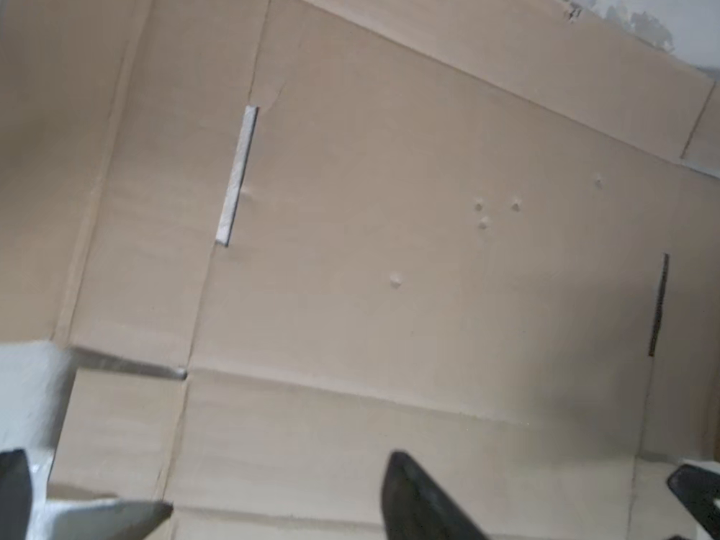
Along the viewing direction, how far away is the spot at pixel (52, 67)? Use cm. 15.0 cm
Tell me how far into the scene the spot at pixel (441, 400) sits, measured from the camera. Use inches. 10.8 in
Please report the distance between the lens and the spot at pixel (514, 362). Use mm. 300 mm
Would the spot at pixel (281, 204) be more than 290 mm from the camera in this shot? nope
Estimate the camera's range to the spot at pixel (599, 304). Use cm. 33.3 cm
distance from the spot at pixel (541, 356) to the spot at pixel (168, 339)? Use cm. 20.6 cm
